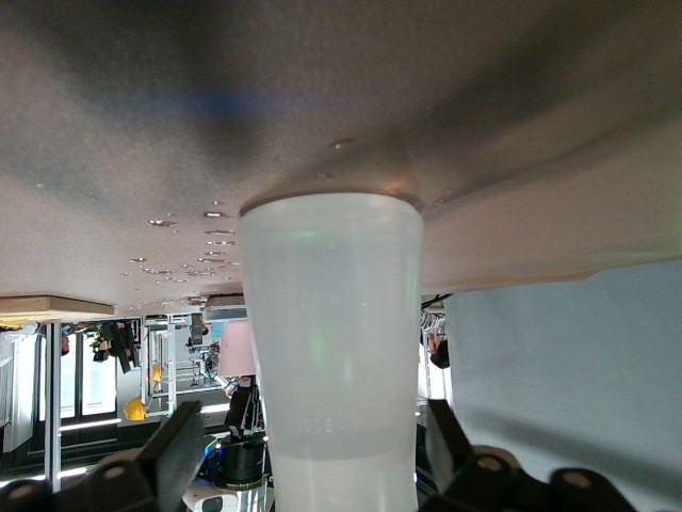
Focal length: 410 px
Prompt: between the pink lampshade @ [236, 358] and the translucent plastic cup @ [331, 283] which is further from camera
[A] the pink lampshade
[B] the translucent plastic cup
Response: [A]

